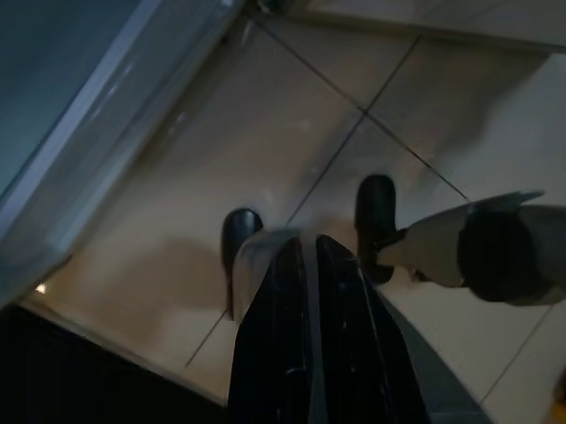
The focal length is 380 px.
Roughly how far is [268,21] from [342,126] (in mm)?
208

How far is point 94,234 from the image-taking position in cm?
59.4

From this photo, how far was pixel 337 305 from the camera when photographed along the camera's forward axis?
7.8cm

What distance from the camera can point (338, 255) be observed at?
0.302 feet

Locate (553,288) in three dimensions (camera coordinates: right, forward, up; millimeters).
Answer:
(237, 326, -67)

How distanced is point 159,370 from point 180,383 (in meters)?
0.044

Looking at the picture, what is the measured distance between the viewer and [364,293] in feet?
0.269

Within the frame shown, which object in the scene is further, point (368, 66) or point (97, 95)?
point (368, 66)

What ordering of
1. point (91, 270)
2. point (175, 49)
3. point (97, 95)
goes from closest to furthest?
point (97, 95) → point (175, 49) → point (91, 270)

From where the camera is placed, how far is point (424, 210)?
70.8cm

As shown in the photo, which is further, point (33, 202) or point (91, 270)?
point (91, 270)

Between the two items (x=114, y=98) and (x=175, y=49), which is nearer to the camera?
(x=114, y=98)

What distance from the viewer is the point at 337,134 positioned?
65.7 cm

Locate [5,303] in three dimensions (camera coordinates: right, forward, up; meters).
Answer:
(-0.256, 0.347, -0.084)

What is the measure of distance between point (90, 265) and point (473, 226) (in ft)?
1.805

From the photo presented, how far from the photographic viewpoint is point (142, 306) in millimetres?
629

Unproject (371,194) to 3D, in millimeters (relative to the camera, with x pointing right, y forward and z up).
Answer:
(157, 670, 31)

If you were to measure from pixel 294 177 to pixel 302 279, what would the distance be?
0.573 meters

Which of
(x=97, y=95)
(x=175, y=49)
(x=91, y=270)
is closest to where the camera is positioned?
(x=97, y=95)

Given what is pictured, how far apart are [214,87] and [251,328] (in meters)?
0.577

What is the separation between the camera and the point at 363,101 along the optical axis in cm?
65.7

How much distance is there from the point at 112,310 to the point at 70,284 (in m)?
0.077

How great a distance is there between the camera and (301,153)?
650mm
